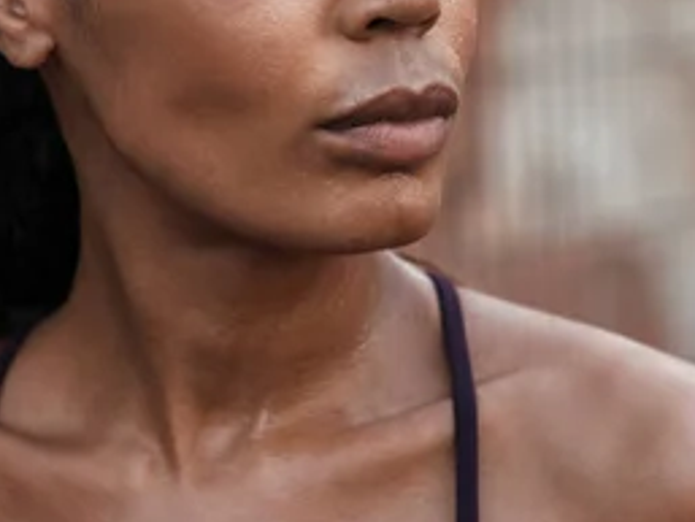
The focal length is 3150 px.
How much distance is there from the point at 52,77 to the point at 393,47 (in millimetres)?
384

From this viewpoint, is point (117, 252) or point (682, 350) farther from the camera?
point (682, 350)

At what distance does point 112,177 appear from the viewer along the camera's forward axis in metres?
2.52

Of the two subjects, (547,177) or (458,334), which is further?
(547,177)

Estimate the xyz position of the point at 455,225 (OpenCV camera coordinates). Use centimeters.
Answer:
(14, -4, 395)

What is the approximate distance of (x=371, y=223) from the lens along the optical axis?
90.4 inches

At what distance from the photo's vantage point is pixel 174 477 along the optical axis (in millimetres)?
2510

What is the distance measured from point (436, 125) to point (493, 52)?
1.74m

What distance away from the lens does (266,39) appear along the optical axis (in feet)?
7.45

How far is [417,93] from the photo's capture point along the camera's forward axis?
228cm

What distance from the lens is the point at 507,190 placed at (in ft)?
13.2

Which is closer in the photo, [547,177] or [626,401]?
[626,401]

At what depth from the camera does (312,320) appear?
8.22ft

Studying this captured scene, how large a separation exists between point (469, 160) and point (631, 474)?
5.41 feet

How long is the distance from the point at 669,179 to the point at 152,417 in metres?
1.82

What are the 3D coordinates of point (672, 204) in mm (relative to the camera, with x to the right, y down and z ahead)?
(443, -78, 4284)

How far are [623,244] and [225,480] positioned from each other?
5.88 ft

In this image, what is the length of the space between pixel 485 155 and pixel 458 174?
52mm

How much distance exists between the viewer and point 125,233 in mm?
2530

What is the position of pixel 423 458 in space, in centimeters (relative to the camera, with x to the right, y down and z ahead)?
(6, 15, 245)

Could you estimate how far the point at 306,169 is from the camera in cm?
229
